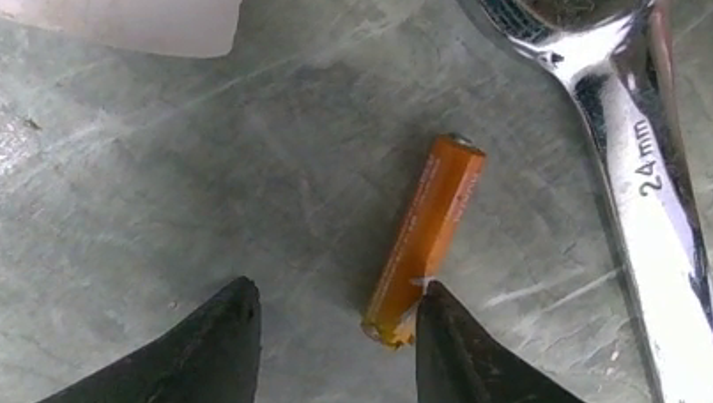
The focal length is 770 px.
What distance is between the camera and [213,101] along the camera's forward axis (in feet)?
0.451

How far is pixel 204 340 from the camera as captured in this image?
0.110 m

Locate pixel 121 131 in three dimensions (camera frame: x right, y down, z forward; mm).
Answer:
(-42, -12, 136)

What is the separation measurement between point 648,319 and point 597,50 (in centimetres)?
6.5

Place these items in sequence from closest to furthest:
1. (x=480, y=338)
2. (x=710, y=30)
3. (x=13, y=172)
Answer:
(x=480, y=338), (x=13, y=172), (x=710, y=30)

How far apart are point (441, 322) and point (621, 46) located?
6.5cm

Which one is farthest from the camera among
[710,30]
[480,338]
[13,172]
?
[710,30]

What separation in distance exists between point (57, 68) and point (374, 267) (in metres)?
0.071

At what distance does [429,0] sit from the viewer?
140mm

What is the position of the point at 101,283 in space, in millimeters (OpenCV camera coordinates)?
(-48, 16, 145)

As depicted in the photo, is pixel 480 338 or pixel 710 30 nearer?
pixel 480 338

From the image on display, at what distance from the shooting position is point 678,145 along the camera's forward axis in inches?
6.13

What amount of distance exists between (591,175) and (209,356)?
0.309ft

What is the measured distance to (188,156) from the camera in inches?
5.51

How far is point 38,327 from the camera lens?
0.145 m

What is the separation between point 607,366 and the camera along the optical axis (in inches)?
7.18

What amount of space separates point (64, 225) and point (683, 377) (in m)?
0.142

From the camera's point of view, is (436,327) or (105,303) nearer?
(436,327)

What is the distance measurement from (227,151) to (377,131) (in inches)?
1.13

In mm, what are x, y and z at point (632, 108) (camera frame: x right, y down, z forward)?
(54, -18, 149)

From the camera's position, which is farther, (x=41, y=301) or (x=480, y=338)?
(x=41, y=301)

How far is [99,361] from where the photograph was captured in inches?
5.91

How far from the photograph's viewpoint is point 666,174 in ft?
0.516
